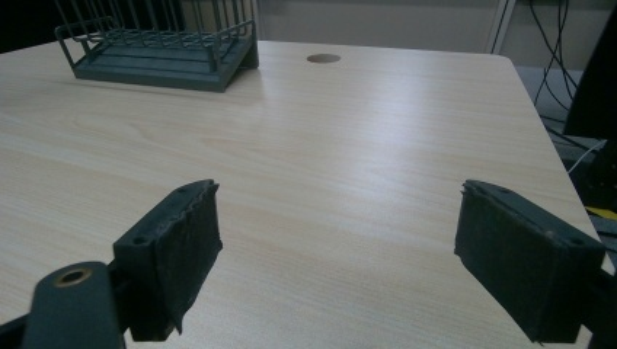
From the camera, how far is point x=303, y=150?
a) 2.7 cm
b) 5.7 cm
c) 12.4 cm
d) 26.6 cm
d)
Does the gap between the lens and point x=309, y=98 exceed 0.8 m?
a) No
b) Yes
a)
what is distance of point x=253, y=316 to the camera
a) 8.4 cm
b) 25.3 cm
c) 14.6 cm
c)
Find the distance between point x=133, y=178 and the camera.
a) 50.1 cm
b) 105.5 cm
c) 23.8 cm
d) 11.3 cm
c)
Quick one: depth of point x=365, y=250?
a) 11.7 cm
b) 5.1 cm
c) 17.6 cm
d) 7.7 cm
c)
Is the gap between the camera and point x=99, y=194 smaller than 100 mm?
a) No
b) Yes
a)
